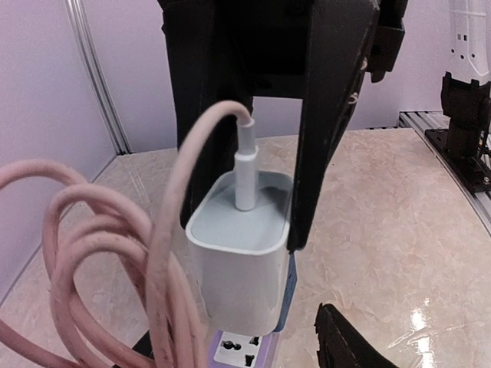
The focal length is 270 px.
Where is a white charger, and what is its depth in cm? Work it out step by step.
Pixel: (238, 230)
Edges: (187, 224), (288, 229)
Size in pixels = sqrt((288 - 187)^2 + (229 - 224)^2) = 101 px
Actual size ≈ 2.8 cm
Depth = focal length * actual size / size in pixels = 270 * 2.8 / 101 = 7.5 cm
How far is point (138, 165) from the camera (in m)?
0.57
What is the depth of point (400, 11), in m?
0.08
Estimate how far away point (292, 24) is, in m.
0.08
